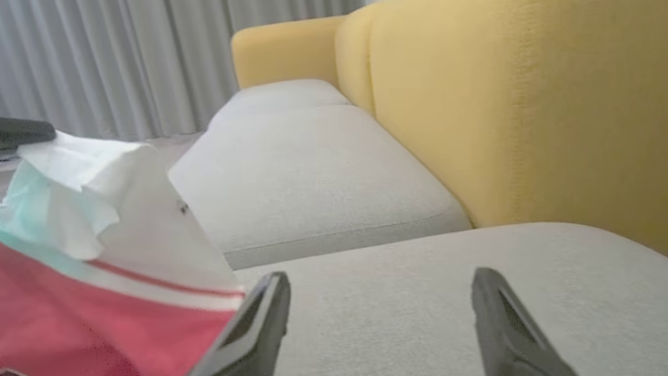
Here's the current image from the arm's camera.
Query: depth from camera for the spot at (193, 123)
No need to be exact.
Result: 3.8 metres.
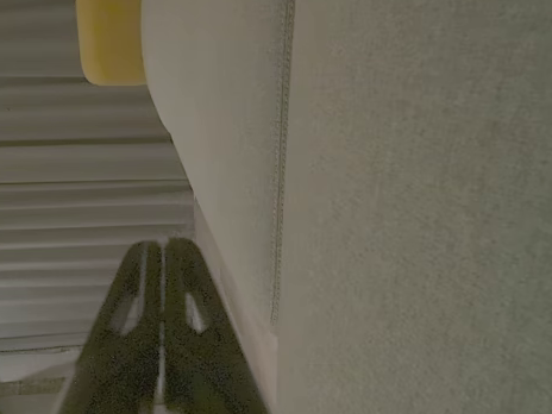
Query: depth from camera for the spot at (311, 36)
No need to be exact.
Result: 0.3 metres.
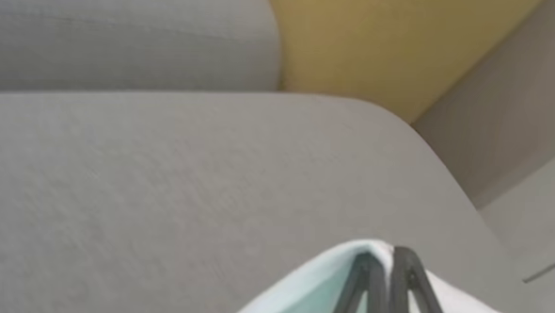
Query: depth from camera for the spot at (106, 92)
No need to be exact.
Result: 0.3 metres.
